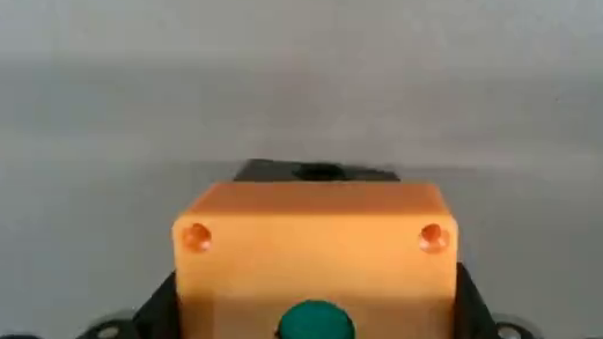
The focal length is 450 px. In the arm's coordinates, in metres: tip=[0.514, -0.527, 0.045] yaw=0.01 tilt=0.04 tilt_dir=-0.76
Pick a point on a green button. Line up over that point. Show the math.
Green button: at (315, 330)
Where the gripper would land: (325, 273)
Gap right in the image: about -0.002 m
Gap up in the image: about -0.001 m
Image right, in the arm's axes = (cos(yaw), sin(yaw)) = (cos(0.01), sin(0.01)) = (1.000, 0.010)
Image up, in the arm's axes = (-sin(yaw), cos(yaw)) = (-0.010, 1.000)
Move = gap right * image right + gap up * image up = -0.002 * (1.000, 0.010) + (-0.001) * (-0.010, 1.000) = (-0.002, -0.001) m
New position = tip + move = (0.514, -0.527) + (-0.002, -0.001) = (0.512, -0.528) m
Length of the move = sqrt((-0.002)^2 + (-0.001)^2) = 0.002 m
Lined up already (within 0.02 m)? 0.002 < 0.02, so yes
